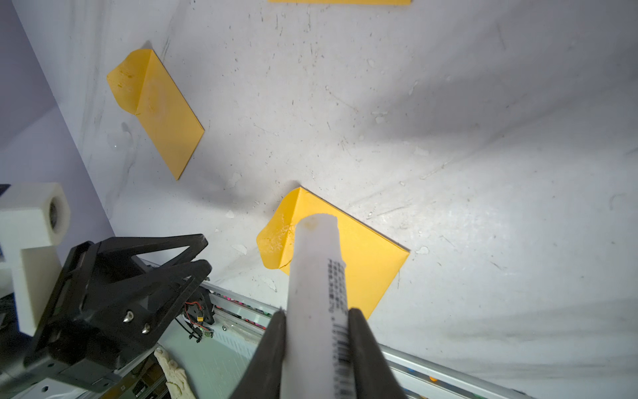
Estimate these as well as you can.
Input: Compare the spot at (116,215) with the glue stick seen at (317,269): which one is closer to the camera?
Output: Going with the glue stick seen at (317,269).
